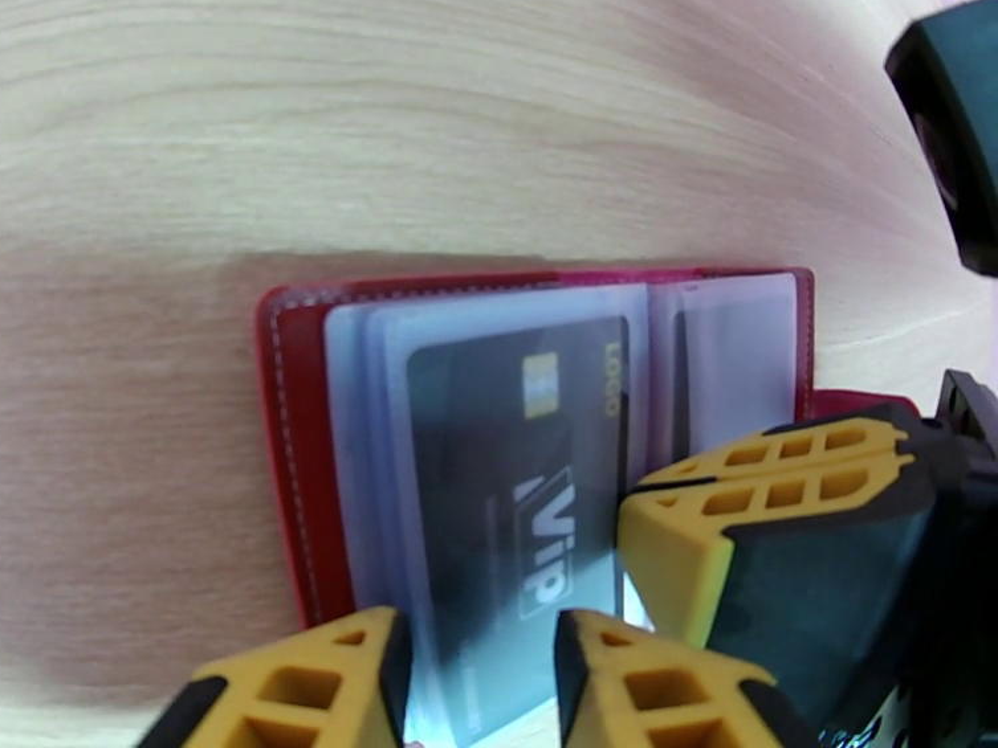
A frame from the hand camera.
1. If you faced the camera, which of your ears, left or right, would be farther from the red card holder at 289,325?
left
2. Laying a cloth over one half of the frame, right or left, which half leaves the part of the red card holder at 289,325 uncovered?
right
